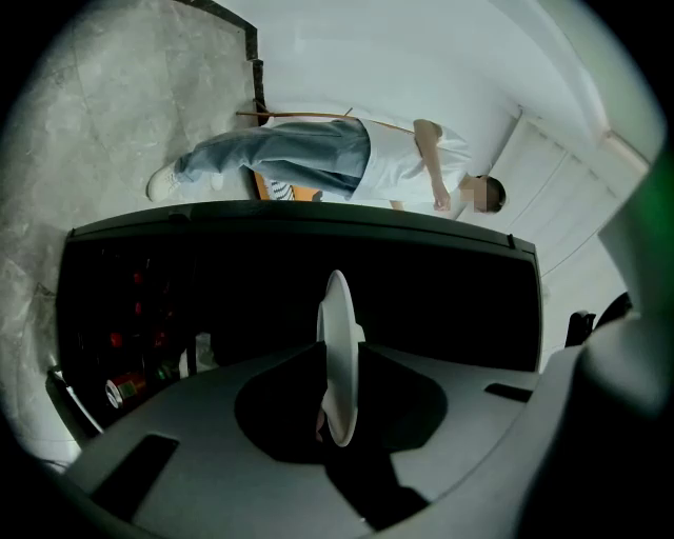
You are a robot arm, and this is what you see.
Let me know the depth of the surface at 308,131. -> ~332 mm
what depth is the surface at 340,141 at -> ~349 mm
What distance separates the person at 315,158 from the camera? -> ~362 mm
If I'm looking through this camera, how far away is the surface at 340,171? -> ~394 mm
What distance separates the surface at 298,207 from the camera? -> ~123 mm
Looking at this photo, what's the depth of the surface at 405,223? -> ~132 mm
